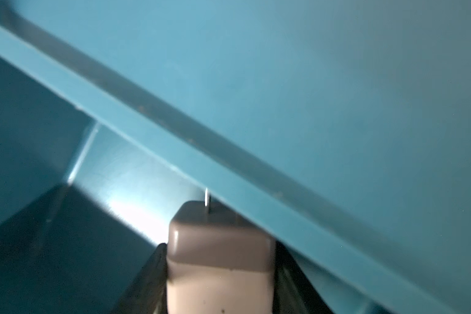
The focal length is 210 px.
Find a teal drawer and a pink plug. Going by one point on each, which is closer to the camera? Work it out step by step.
Teal drawer: at (281, 46), depth ≈ 4.8 cm
Pink plug: at (219, 274), depth ≈ 7.1 cm
Compare the depths: 4.8 < 7.1
Closer to the camera: teal drawer
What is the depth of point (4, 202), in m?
0.098
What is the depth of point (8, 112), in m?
0.080
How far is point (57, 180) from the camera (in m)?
0.122
